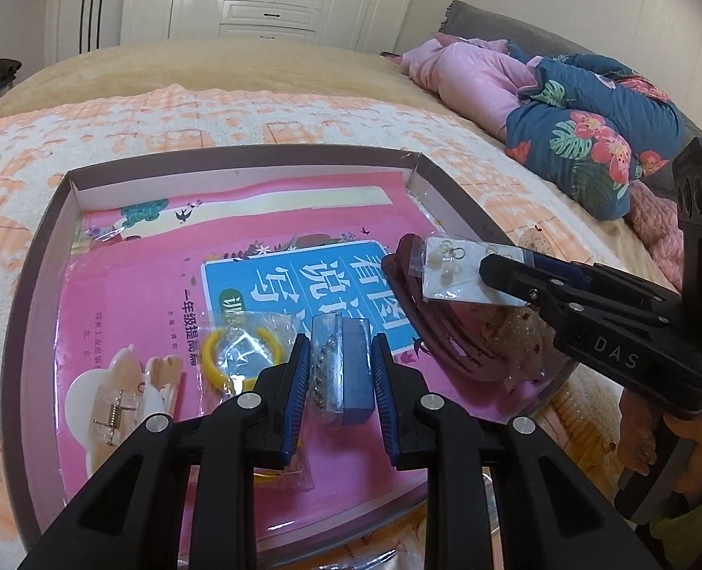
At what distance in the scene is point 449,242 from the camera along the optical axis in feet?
0.562

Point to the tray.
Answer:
[23,351]

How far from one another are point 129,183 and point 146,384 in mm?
156

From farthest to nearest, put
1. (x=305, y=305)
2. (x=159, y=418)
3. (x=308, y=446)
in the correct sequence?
(x=305, y=305) > (x=308, y=446) > (x=159, y=418)

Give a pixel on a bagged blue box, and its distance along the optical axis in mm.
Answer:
[357, 371], 115 mm

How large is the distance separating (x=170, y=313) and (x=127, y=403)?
0.069m

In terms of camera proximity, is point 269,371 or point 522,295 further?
point 522,295

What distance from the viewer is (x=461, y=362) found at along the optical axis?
0.161 metres

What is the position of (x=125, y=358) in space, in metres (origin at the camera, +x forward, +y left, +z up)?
(0.089, 0.084, -0.029)

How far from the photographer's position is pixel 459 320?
0.587 ft

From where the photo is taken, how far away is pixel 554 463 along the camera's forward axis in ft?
0.167

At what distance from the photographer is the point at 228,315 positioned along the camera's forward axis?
146 millimetres

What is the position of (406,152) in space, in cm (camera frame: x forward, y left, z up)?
(26.0, -5.3, 12.2)

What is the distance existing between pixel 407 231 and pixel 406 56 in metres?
1.313

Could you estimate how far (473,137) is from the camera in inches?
21.68

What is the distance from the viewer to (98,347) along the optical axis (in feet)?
0.365

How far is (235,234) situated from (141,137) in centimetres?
19.4

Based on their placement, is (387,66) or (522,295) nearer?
(522,295)

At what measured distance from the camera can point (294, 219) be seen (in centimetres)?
21.1
